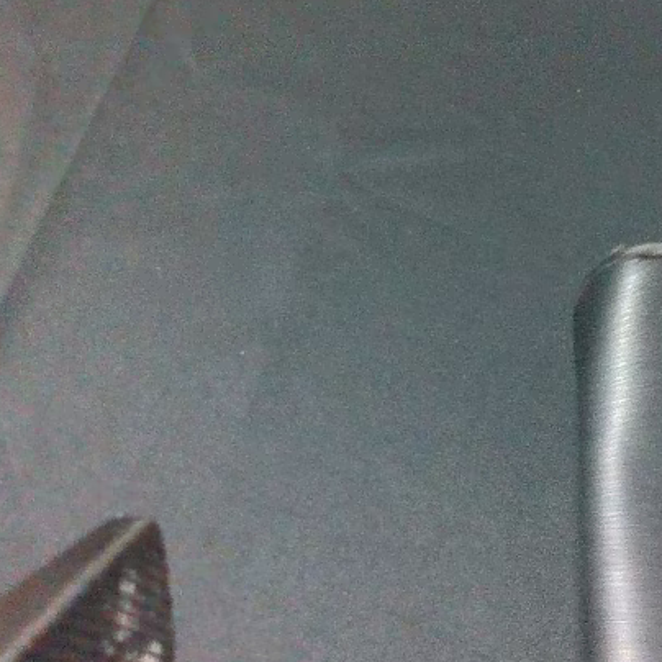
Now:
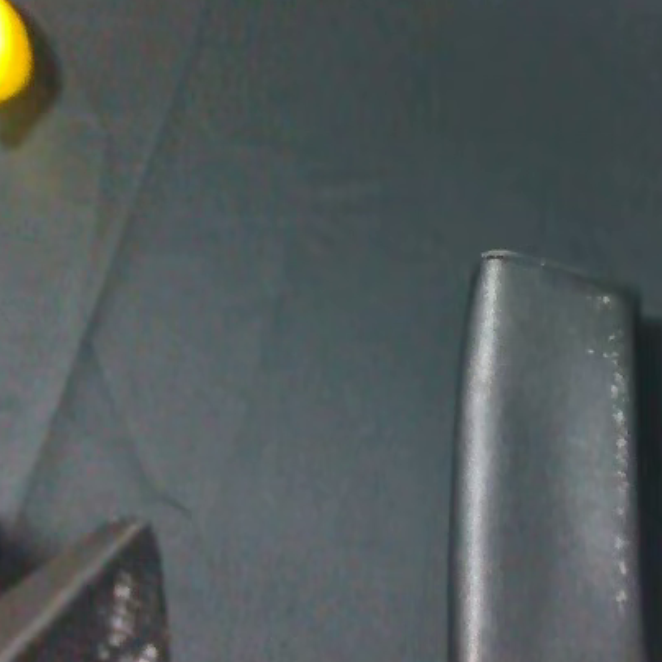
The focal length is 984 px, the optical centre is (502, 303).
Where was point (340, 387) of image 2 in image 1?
[265, 403]
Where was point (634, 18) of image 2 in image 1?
out of view
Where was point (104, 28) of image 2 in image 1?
out of view
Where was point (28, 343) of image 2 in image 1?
out of view
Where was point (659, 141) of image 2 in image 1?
out of view
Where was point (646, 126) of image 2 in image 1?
out of view
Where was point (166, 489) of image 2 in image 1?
out of view
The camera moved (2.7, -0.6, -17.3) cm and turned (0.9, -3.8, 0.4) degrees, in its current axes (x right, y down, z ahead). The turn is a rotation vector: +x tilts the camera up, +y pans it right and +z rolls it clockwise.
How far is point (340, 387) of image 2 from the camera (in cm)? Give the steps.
Same point in image 1: (265, 403)
Lens distortion: small
Corrected for the turn = (265, 403) rotated by (-0.9, 3.8, -0.4) degrees = (333, 419)
Shift in y = 419 − 387 = 32 px
Pixels from centre = 419 − 303 = 116 px
Depth = (focal length × move down − pixels from centre × move ahead) / shift = (984 × (-0.6) − 116 × (-17.3)) / 32 = (-590.4 − (-2006.8)) / 32 = 1416.4 / 32 = 44.3 cm
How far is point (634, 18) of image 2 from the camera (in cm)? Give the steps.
Same point in image 1: out of view, so can't triangulate
Depth ≈ 53.3 cm
